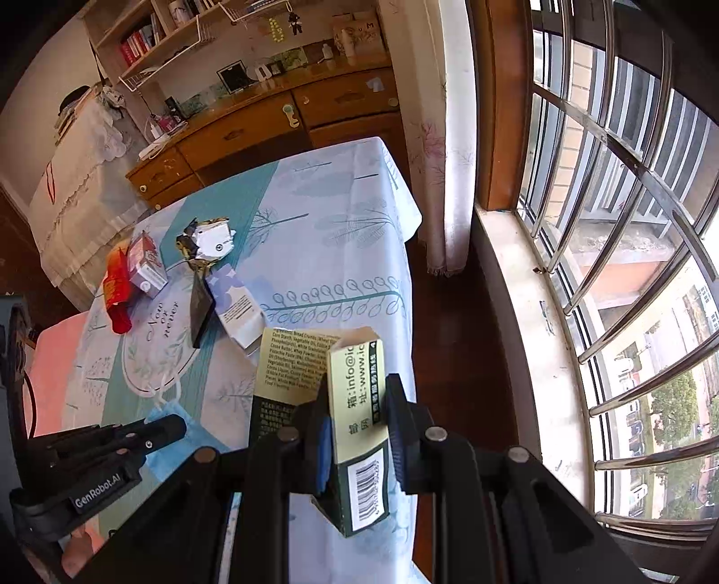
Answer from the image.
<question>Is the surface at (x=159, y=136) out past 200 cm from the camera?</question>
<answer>Nope.</answer>
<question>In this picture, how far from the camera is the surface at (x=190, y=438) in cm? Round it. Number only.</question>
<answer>20</answer>
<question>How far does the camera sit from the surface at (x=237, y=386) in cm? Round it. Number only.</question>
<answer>22</answer>
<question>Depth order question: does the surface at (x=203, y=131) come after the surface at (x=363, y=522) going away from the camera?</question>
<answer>Yep.</answer>
